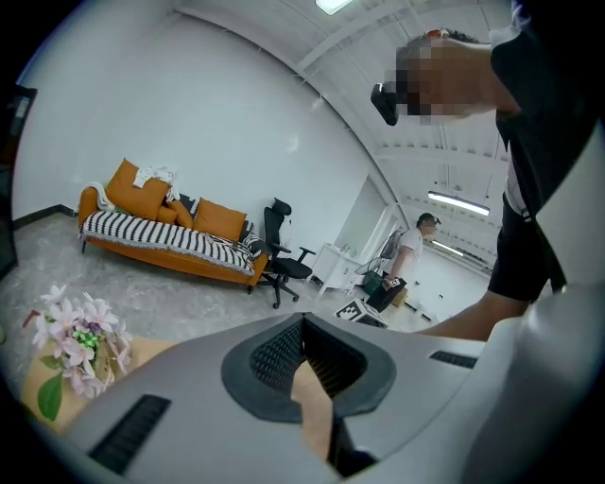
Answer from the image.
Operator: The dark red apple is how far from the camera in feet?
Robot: No dark red apple in view, so I can't say.
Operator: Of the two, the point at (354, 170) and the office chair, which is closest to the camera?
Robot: Pretty sure it's the office chair.
